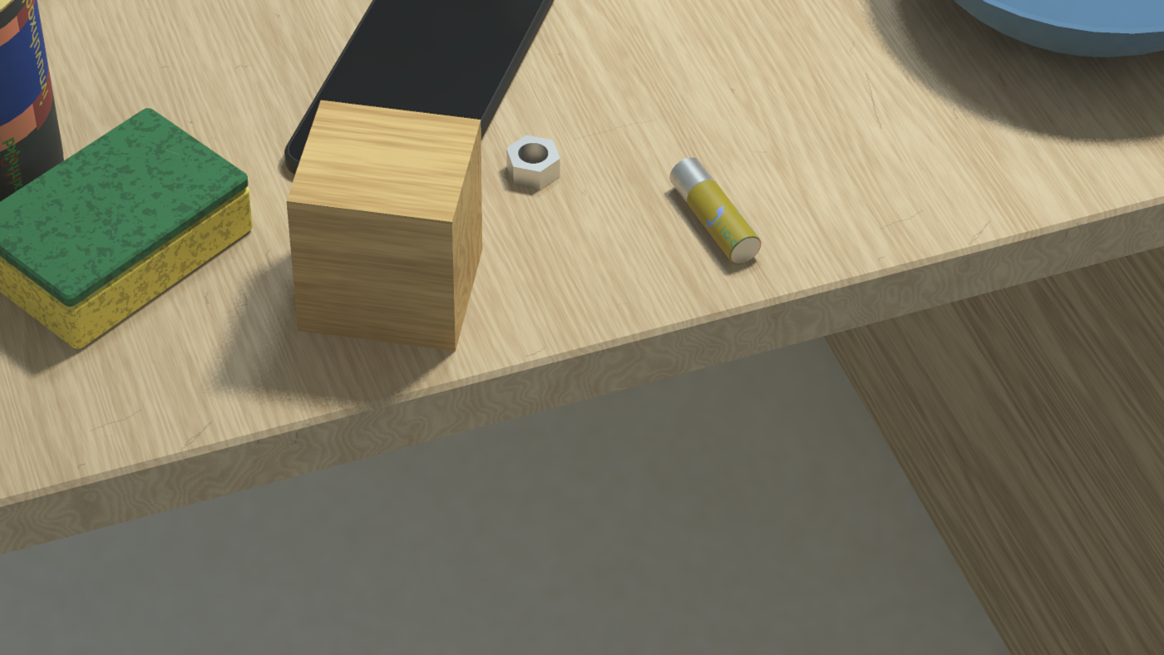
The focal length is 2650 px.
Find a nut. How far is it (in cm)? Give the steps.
Location: (533, 153)
Endpoints: (506, 162), (559, 162)
Size in the image = 559 - 506 = 53 px
Actual size ≈ 2.1 cm
Depth = focal length · actual size / size in the image = 2650 · 2.1 / 53 = 105.0 cm
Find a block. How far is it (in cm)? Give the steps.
Location: (387, 224)
Endpoints: (370, 339), (398, 109)
Size in the image = √((398 - 370)² + (339 - 109)²) = 232 px
Actual size ≈ 8.7 cm
Depth = focal length · actual size / size in the image = 2650 · 8.7 / 232 = 99.4 cm
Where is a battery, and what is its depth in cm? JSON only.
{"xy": [715, 210], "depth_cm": 103.4}
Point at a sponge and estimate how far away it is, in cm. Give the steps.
Location: (118, 225)
Endpoints: (70, 156), (163, 289)
Size in the image = √((163 - 70)² + (289 - 156)²) = 162 px
Actual size ≈ 6.5 cm
Depth = focal length · actual size / size in the image = 2650 · 6.5 / 162 = 106.3 cm
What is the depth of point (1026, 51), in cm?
112.3
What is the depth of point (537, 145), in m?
1.064
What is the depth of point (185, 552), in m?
1.906
